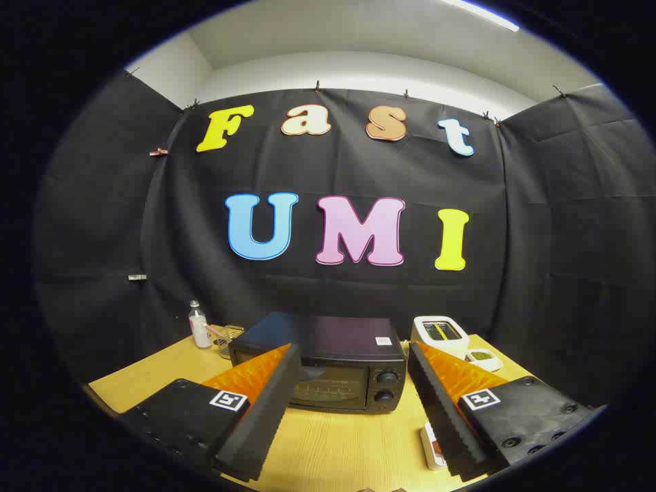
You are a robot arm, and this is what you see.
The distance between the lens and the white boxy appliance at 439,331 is nineteen inches.
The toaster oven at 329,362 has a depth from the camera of thirteen inches.
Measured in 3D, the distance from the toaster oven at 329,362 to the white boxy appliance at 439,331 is thirteen inches.
